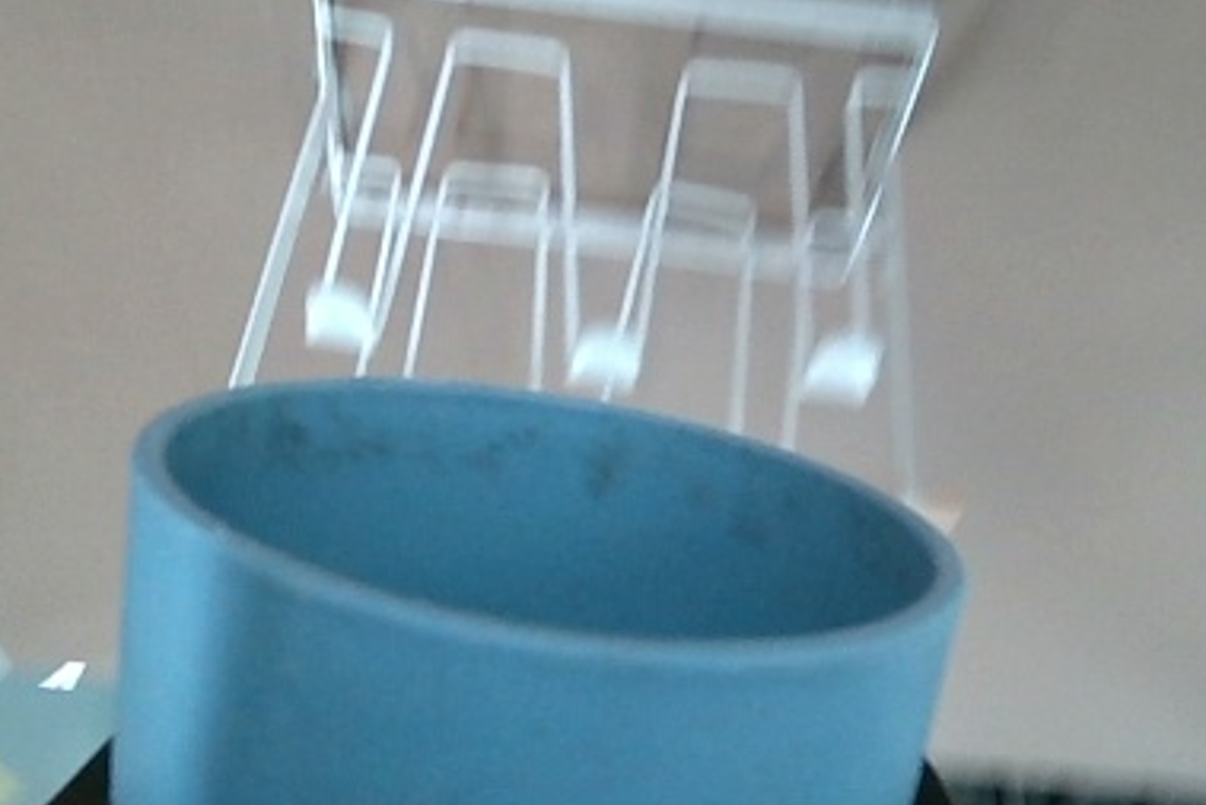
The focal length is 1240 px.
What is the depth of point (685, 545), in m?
0.15
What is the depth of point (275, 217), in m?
0.57
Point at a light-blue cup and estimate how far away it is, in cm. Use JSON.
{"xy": [526, 701], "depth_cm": 8.6}
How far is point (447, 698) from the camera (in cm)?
8.6
